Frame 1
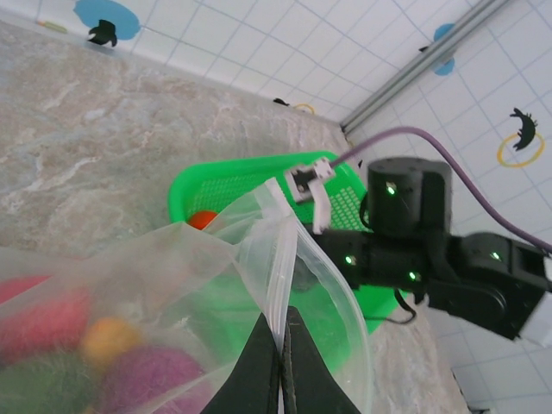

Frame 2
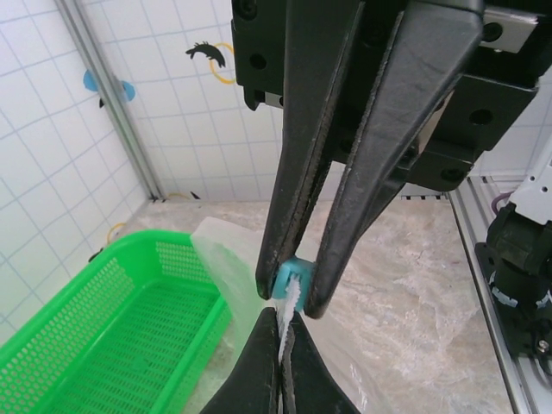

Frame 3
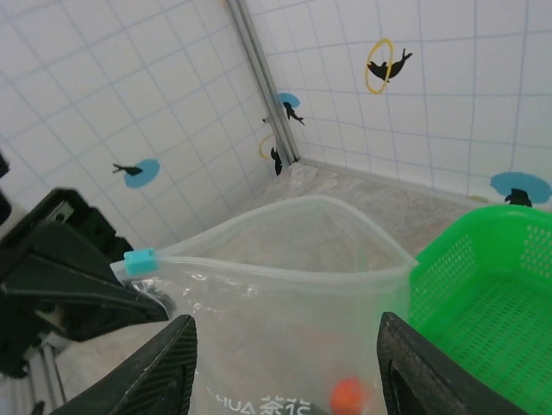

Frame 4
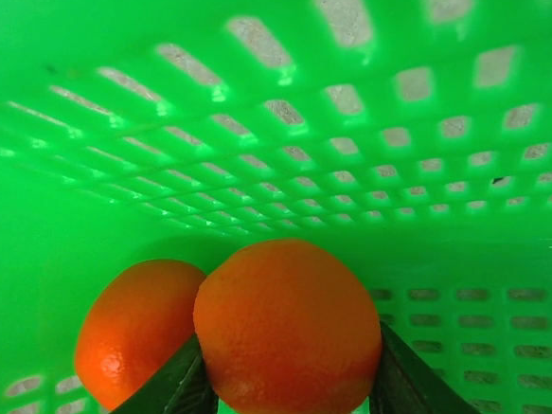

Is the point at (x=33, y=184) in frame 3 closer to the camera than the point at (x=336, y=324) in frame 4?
nope
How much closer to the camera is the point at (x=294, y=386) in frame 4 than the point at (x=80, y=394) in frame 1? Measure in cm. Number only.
19.3
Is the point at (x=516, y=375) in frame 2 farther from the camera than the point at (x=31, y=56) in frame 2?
nope
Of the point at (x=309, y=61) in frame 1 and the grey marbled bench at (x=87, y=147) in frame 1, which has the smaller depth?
grey marbled bench at (x=87, y=147) in frame 1
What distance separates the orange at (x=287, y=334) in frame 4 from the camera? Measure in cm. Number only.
7.6
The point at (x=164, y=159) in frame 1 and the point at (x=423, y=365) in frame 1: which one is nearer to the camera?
point at (x=164, y=159) in frame 1
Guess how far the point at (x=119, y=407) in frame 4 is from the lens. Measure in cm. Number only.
5.7
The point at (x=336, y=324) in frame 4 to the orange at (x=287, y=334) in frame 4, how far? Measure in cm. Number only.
1.1
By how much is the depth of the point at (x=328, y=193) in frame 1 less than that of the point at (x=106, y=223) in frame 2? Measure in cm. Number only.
18.5
